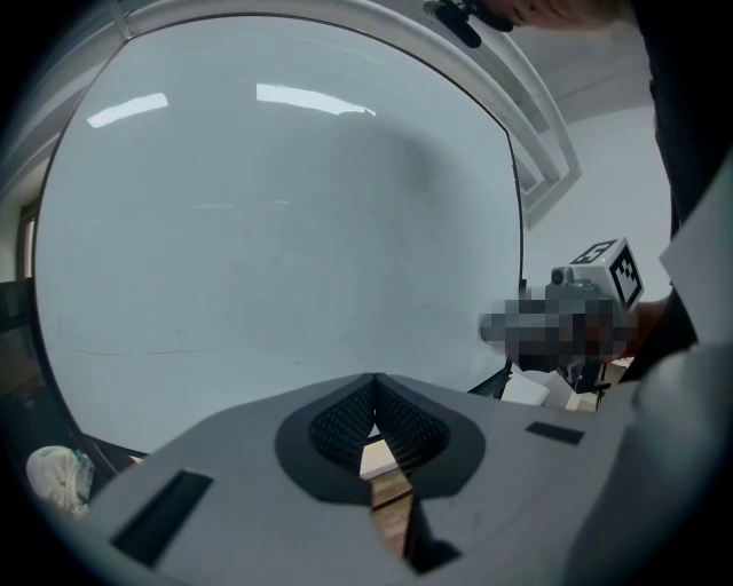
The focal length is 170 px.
Which sits further from the lens, the spot at pixel (510, 347) or the spot at pixel (493, 357)?
Answer: spot at pixel (493, 357)
distance camera the spot at pixel (370, 298)
Give it in centimetres. Roughly is fine.
Answer: 23
Would you say the spot at pixel (485, 269) or the spot at pixel (225, 345) is farther from the camera?
Answer: spot at pixel (485, 269)
Between the spot at pixel (427, 197) and the spot at pixel (433, 379), which is further from where the shot was taken?
Answer: spot at pixel (433, 379)
How far do you reckon the spot at pixel (433, 379) is from the spot at pixel (485, 269) (centimetres)? Roughly is fine.
Answer: 27
